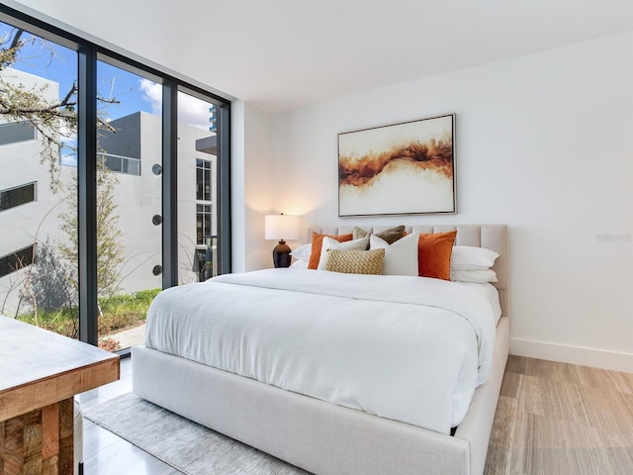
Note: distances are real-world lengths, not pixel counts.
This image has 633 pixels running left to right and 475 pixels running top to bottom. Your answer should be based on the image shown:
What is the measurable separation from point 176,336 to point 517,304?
2.67 metres

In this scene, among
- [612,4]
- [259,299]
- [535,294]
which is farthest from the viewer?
[535,294]

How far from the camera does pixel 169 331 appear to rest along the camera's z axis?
1928mm

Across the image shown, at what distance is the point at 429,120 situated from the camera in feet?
10.6

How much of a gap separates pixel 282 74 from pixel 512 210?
2.38m

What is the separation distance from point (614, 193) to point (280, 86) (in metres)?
2.98

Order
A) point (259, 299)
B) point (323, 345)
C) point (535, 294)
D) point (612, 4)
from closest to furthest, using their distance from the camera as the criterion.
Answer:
point (323, 345) → point (259, 299) → point (612, 4) → point (535, 294)

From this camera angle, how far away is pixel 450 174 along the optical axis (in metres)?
3.15

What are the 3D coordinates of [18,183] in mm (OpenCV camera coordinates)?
(-2062, -373, 2387)

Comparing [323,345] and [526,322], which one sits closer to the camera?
[323,345]

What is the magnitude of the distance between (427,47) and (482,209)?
1424mm

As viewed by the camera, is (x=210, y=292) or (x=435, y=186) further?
(x=435, y=186)

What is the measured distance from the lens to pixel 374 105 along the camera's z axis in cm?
359

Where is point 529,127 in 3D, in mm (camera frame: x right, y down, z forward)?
(1762, -912, 2854)

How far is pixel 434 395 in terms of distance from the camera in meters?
1.18

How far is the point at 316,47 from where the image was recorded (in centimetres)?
272

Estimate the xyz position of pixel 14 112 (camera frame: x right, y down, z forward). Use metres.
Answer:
(-2.09, -0.86, 2.38)

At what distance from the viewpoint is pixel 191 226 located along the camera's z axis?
352 centimetres

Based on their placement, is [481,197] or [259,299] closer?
[259,299]

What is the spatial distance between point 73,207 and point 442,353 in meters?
2.81

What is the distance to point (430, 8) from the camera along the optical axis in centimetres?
225

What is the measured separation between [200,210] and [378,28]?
2368 millimetres

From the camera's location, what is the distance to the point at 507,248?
2895mm
